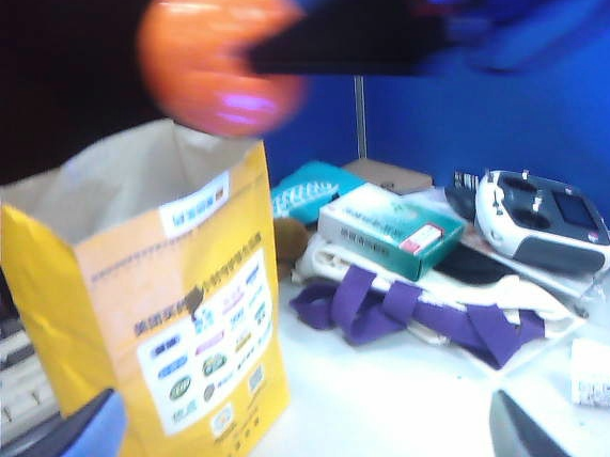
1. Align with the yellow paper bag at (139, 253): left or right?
Left
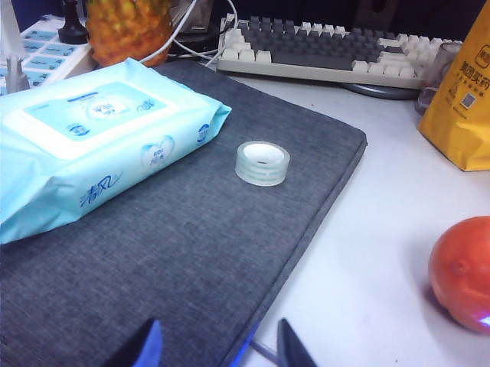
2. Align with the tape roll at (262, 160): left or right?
Right
